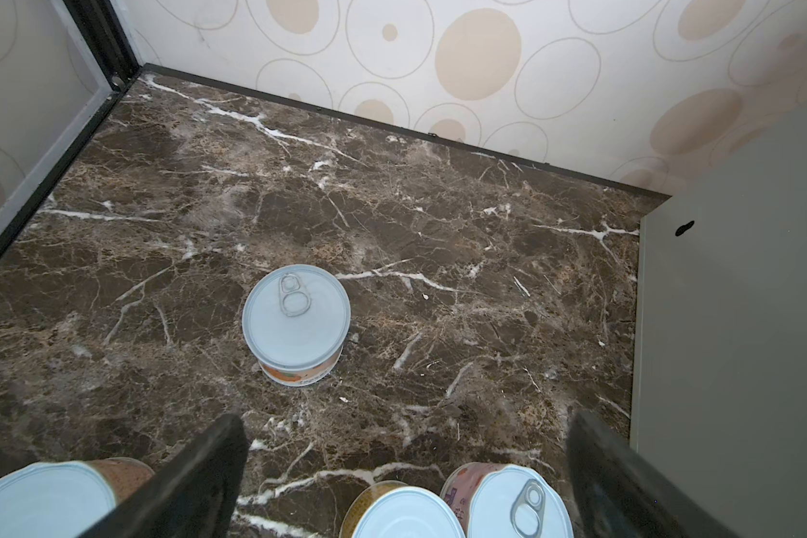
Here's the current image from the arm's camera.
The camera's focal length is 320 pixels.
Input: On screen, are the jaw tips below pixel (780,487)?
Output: no
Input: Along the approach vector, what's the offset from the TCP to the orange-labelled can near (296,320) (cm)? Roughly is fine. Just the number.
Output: 13
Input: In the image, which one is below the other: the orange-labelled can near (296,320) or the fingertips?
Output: the fingertips
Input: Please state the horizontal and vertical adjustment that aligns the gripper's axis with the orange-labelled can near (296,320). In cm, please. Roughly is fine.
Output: 8 to the left, then 6 down
